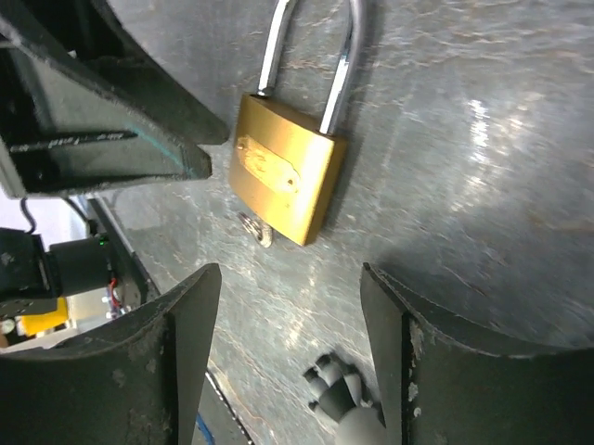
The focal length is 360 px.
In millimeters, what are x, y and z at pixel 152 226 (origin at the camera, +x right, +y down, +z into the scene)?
(-134, 3, 340)

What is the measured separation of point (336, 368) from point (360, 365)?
1.2 cm

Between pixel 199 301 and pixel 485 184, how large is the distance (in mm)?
99

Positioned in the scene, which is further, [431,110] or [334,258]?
[334,258]

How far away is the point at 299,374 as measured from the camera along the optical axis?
20.3 cm

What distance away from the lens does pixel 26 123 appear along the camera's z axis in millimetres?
151

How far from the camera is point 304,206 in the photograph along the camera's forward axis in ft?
0.509

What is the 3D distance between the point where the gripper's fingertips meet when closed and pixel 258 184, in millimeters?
48

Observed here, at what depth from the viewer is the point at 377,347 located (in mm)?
123

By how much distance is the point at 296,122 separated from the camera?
151 millimetres

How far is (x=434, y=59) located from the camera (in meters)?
0.118

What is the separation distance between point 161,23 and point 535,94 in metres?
0.254

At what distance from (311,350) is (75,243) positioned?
348mm

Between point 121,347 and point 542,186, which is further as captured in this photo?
point 542,186

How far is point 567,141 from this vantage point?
0.312ft

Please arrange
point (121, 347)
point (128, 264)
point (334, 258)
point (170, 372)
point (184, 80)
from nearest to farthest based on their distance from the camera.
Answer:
point (121, 347) → point (170, 372) → point (334, 258) → point (184, 80) → point (128, 264)

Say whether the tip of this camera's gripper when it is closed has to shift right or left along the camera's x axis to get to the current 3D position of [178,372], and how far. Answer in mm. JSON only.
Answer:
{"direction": "left", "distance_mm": 29}

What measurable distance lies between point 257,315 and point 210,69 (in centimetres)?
15.5

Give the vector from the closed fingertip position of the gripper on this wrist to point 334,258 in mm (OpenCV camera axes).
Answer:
(20, -5, 18)

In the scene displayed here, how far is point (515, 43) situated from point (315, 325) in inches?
5.63

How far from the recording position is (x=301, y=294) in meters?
0.189

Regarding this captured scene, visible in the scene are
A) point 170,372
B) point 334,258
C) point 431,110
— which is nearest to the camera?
point 170,372

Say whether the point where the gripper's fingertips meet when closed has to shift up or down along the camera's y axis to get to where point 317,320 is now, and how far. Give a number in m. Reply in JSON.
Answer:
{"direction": "down", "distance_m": 0.028}

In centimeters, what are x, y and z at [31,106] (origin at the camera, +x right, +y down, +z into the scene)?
(-11.1, -4.9, 15.0)

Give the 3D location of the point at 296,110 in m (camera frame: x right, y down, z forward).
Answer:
(0.000, -0.051, 0.165)

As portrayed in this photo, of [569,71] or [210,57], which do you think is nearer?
[569,71]

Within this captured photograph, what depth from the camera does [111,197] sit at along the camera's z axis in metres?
0.430
